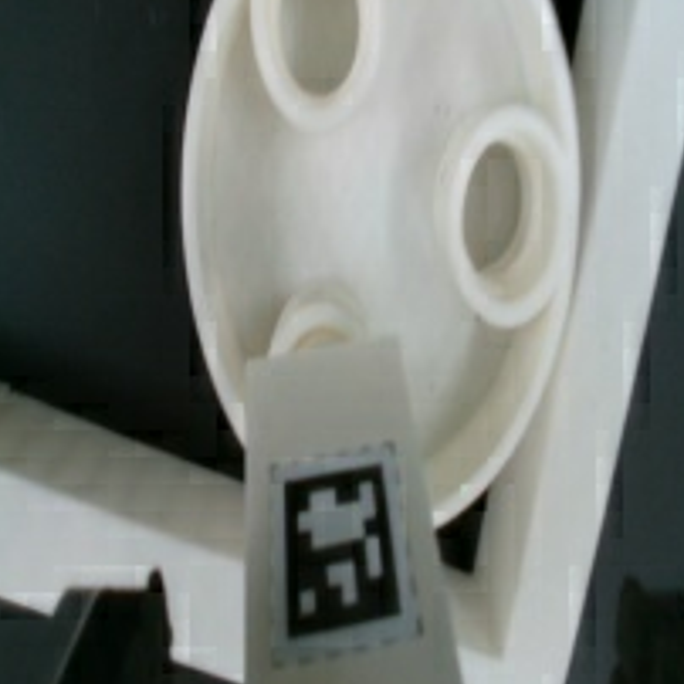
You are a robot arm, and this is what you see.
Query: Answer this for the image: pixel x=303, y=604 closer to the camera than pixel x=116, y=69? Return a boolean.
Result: True
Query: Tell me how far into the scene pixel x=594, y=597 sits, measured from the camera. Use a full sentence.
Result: Pixel x=594, y=597 has a depth from the camera of 18.7cm.
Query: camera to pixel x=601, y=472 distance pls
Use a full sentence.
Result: The depth of pixel x=601, y=472 is 14.7cm.
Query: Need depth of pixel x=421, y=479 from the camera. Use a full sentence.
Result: The camera sees pixel x=421, y=479 at a depth of 10.5cm.
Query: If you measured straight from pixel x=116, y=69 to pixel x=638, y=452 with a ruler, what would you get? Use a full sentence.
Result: The segment joining pixel x=116, y=69 and pixel x=638, y=452 has a length of 17.9cm.
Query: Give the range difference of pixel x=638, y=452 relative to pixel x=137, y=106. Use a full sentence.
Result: The extra depth of pixel x=638, y=452 over pixel x=137, y=106 is 2.4cm.
